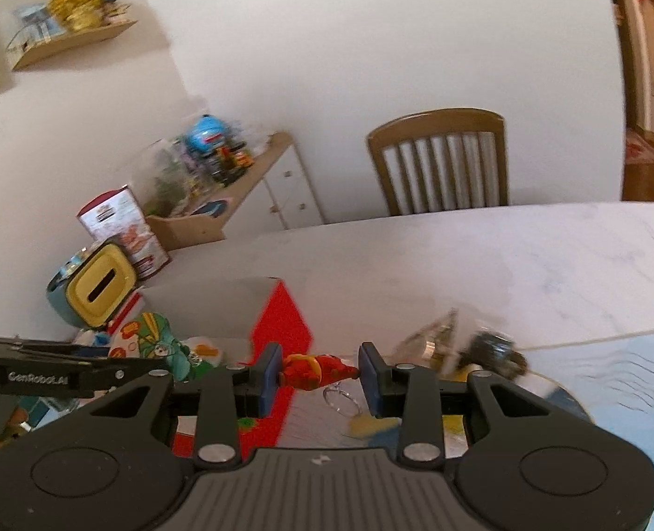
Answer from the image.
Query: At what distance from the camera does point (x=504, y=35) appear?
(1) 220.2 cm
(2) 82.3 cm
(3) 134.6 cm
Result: (2)
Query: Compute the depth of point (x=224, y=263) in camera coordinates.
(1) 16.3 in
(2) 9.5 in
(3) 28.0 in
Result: (3)
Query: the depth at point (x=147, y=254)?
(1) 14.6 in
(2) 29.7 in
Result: (2)
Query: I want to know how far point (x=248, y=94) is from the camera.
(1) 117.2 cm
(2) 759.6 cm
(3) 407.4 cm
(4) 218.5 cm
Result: (1)
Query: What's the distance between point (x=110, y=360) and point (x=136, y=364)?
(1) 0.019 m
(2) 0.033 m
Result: (1)
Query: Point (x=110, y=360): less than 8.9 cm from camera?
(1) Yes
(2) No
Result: (2)
